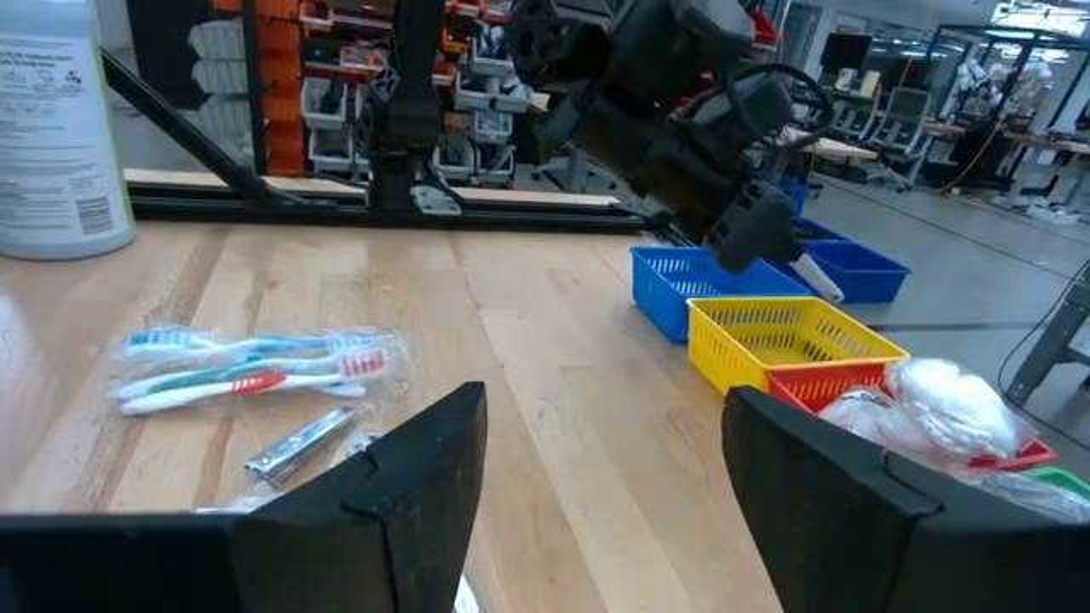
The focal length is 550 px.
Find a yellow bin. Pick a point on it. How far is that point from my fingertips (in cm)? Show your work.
Where the fingertips would meet: at (601, 403), depth ~ 10.9 cm
Yellow bin: at (758, 338), depth ~ 52.2 cm
Ahead = object depth - fingertip depth = 52.2 - 10.9 = 41.3 cm
Right of the fingertips ~ 19.0 cm
Down from the fingertips ~ 0.9 cm
Distance = sqrt(ahead**2 + right**2 + down**2) = sqrt(41.3**2 + 19.0**2 + 0.9**2) = 45.5 cm
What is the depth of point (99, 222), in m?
0.488
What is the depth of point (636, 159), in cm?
37.0
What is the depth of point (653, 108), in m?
0.355
